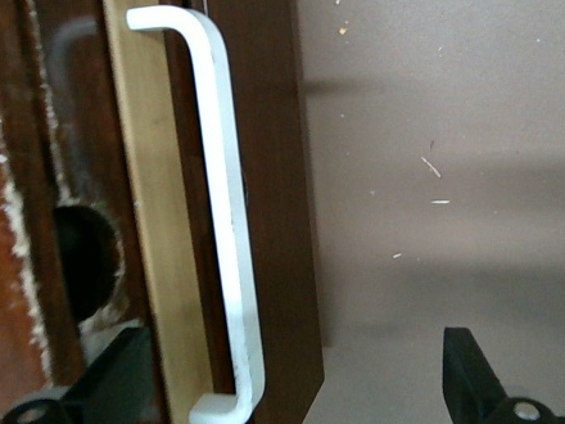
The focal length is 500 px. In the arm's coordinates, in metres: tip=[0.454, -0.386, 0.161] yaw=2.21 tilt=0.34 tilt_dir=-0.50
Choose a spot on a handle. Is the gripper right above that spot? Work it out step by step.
Handle: at (217, 413)
Going straight down, the gripper lands at: (391, 190)
Offset right in the picture ≈ -0.040 m
Offset up in the picture ≈ -0.047 m
Picture right, in the arm's axes = (cos(yaw), sin(yaw)) = (cos(2.21), sin(2.21)) = (-0.597, 0.803)
Picture up, in the arm's axes = (-sin(yaw), cos(yaw)) = (-0.803, -0.597)
Move = offset right · picture right + offset up · picture up = -0.040 · (-0.597, 0.803) + (-0.047) · (-0.803, -0.597) = (0.062, -0.004) m
Goal = tip + move = (0.454, -0.386) + (0.062, -0.004) = (0.516, -0.390) m
Length of the move = √(0.062² + (-0.004)²) = 0.062 m
Lined up (within 0.02 m)? 0.062 ≥ 0.02, so no
